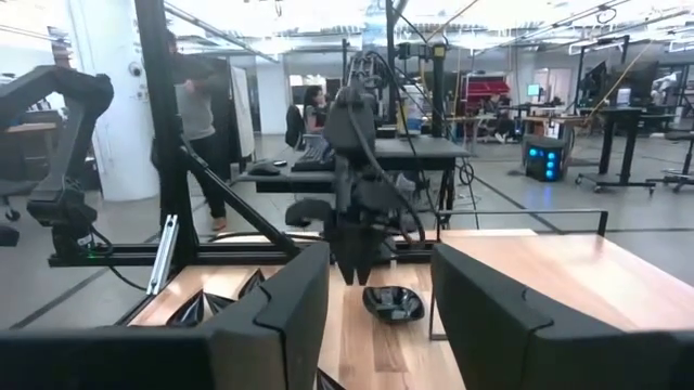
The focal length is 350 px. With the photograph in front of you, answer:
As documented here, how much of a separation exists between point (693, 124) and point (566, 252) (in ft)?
18.585

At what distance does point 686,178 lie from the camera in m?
3.890

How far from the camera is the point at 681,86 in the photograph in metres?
4.315

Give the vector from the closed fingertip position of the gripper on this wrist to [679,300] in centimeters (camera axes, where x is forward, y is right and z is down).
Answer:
(18.8, 27.3, 6.9)

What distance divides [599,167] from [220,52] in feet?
16.683

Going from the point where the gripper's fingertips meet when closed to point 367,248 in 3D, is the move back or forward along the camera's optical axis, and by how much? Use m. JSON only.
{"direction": "forward", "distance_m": 0.362}

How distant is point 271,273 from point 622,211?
3.745 m

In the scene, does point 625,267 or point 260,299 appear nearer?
point 260,299

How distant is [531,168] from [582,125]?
30.23 inches

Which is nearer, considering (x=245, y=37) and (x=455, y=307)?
(x=455, y=307)

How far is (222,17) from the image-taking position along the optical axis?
14.657 ft

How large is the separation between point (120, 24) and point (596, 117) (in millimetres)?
5394

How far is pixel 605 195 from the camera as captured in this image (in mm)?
3729

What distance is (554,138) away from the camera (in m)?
4.443

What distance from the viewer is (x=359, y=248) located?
468 mm

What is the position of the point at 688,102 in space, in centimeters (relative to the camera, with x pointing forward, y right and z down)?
(428.6, 420.0, -118.4)

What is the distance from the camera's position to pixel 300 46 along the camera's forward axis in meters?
4.670

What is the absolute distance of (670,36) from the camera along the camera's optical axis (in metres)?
4.446

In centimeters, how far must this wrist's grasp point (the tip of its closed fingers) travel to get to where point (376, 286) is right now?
52.8

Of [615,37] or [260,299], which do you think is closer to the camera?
[260,299]

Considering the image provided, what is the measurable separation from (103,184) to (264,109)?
2.089 m

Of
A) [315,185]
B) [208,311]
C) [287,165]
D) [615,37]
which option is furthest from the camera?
[615,37]

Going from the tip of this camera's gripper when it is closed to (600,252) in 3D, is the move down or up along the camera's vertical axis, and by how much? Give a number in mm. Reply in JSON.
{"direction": "down", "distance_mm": 43}

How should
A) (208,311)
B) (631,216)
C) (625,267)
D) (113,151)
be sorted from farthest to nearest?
1. (113,151)
2. (631,216)
3. (208,311)
4. (625,267)

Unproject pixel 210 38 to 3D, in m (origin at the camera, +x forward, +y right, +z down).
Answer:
(4.539, -1.773, -2.081)

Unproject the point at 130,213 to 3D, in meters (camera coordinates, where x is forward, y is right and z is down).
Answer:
(3.478, -2.159, 0.156)

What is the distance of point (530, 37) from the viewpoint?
182.56 inches
